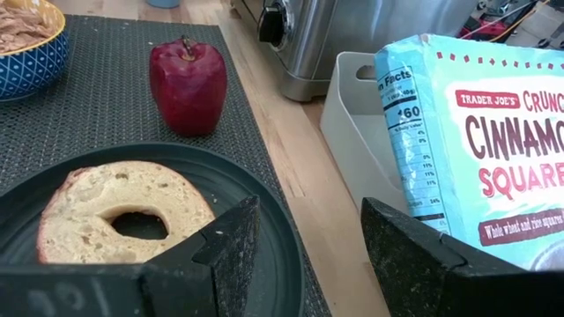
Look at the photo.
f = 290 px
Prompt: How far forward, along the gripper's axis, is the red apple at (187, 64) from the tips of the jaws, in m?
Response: 0.134 m along the approach axis.

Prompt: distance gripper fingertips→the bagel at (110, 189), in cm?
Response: 14.8 cm, roughly.

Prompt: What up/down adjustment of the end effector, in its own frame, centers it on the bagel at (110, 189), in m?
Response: You'd move 0.028 m down.

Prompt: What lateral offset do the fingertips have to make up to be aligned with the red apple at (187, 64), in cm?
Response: 8.7 cm to the left, roughly.

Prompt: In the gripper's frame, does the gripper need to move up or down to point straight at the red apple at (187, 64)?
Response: Move the gripper up.

